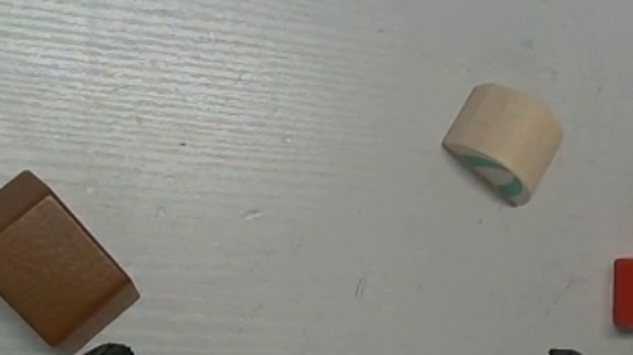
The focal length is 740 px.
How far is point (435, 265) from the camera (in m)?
0.290
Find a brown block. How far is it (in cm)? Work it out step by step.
Pixel: (21, 236)
Opposite edges: (4, 299), (84, 227)
Size in pixels = √((84 - 4)² + (299 - 227)²) = 108 px
True size ≈ 3.0 cm
Depth = focal length × true size / size in pixels = 740 × 3.0 / 108 = 20.6 cm
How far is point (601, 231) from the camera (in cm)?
32.4
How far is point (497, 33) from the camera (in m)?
0.294
